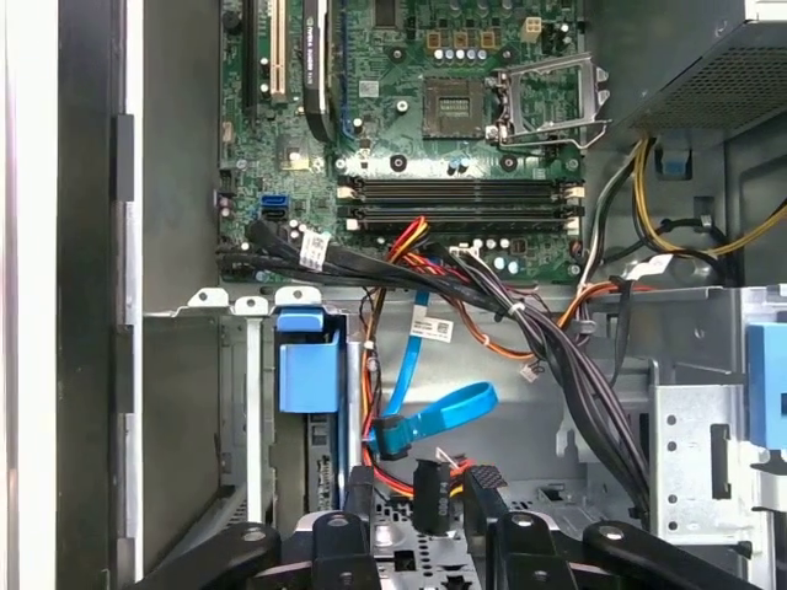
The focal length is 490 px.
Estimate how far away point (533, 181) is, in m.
0.323
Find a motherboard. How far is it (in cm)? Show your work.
Pixel: (375, 113)
Edges: (220, 131), (580, 143)
Size in the image = sqrt((580 - 220)^2 + (143 - 131)^2) = 360 px
Real size ≈ 23.6 cm
Depth = focal length * real size / size in the image = 490 * 23.6 / 360 = 32.1 cm
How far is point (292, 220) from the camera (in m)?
0.316
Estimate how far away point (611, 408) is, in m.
0.233
